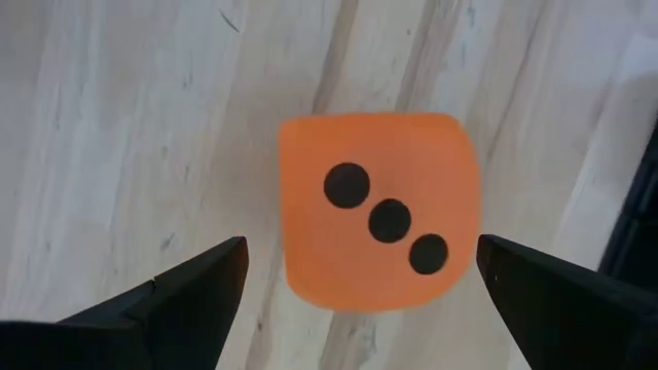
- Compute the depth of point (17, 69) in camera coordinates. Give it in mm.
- 156 mm.
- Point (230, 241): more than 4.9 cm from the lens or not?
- Yes.
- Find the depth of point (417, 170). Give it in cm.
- 11.1 cm.
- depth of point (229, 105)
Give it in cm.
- 17.4 cm.
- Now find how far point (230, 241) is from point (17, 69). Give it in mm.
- 149 mm.
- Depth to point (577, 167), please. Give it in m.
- 0.210 m.
